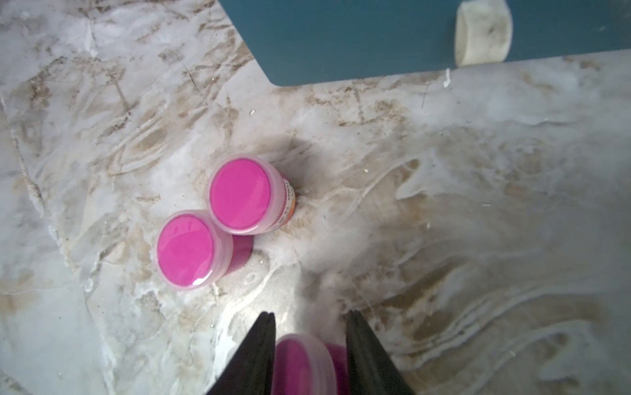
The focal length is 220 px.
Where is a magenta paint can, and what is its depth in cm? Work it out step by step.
Location: (198, 252)
Opposite edges: (179, 288), (215, 224)
Apparent size = √((215 − 179)² + (288 − 224)²) = 73 px
True size ≈ 3.0 cm
Depth = focal length × true size / apparent size = 220 × 3.0 / 73 = 9.0 cm
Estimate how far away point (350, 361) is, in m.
0.09
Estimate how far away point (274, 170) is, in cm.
10.0
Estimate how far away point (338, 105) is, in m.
0.13
